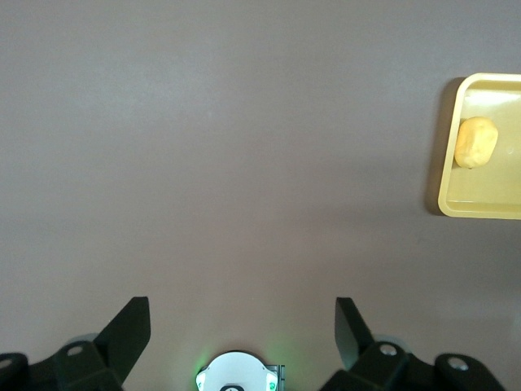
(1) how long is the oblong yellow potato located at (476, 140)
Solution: 92 mm
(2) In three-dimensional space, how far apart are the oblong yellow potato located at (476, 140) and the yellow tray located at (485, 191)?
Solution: 126 mm
